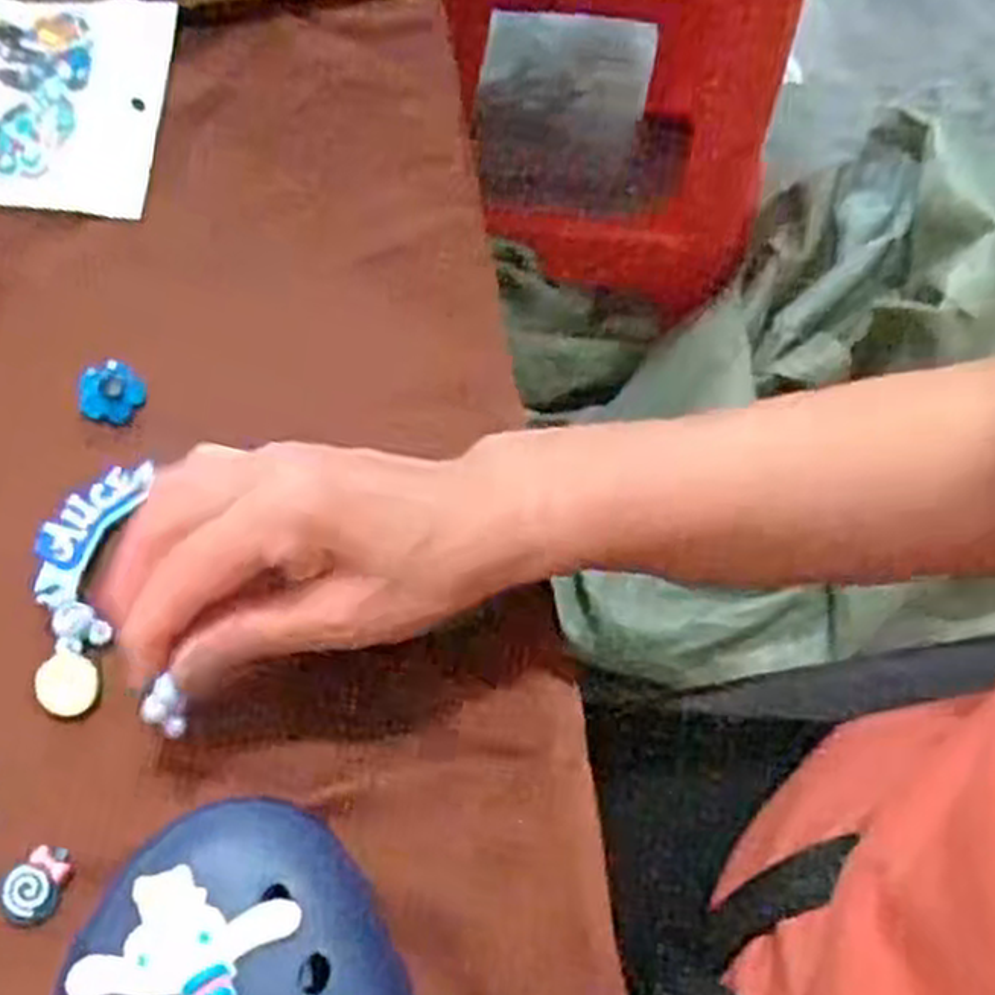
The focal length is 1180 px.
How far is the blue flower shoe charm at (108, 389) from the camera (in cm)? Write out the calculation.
Edge pixels: (76, 393), (147, 393)
Physical size: about 2.7 cm
Size in pixels = 147 - 76 = 71 px
Distance = focal length * physical size / size in pixels = 1180 * 2.7 / 71 = 44.9 cm
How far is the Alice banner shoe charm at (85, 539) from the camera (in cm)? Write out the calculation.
Edge pixels: (148, 461), (48, 608)
Physical size: about 6.5 cm
Size in pixels = sqrt((148 - 48)^2 + (608 - 461)^2) = 178 px
Distance = focal length * physical size / size in pixels = 1180 * 6.5 / 178 = 43.1 cm
